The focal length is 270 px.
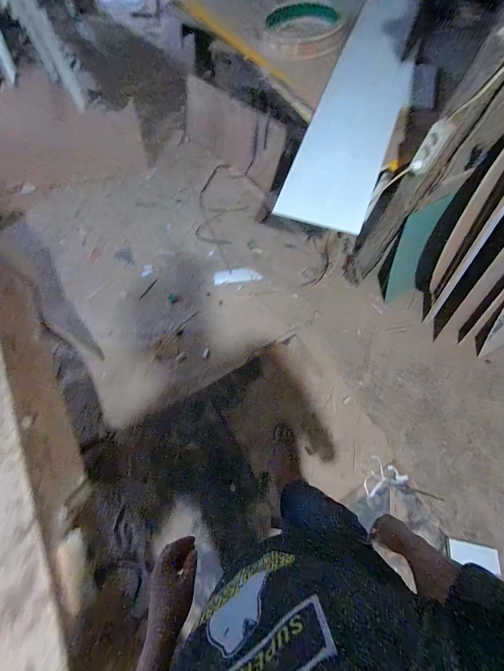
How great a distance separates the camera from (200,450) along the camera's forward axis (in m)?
1.416

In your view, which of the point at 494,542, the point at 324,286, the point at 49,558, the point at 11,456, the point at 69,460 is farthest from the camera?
the point at 324,286

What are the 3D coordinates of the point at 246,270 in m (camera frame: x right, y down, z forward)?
(-0.040, -0.463, 1.900)

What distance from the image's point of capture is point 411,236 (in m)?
1.466

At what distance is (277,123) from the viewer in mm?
1735

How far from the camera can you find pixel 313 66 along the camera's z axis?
148.0 centimetres

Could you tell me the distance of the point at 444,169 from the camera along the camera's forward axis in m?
1.012

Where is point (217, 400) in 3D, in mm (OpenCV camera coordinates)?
(-196, 367, 1513)

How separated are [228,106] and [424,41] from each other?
4.222 ft

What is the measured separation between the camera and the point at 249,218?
6.953ft

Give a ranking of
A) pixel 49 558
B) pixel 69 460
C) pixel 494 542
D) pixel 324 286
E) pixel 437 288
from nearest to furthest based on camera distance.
pixel 49 558 < pixel 69 460 < pixel 494 542 < pixel 437 288 < pixel 324 286

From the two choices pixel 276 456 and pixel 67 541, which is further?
pixel 276 456

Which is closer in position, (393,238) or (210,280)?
(393,238)

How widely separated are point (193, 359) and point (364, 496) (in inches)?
44.05

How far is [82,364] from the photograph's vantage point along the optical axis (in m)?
1.549

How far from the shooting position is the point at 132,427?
4.725 ft

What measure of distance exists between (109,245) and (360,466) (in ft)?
7.370

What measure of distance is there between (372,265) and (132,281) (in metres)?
1.579

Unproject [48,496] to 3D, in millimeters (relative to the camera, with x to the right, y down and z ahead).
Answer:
(-472, 373, 620)

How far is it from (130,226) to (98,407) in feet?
4.728

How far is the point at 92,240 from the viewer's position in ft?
6.850

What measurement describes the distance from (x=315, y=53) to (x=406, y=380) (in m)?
1.863

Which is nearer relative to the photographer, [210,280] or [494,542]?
[494,542]
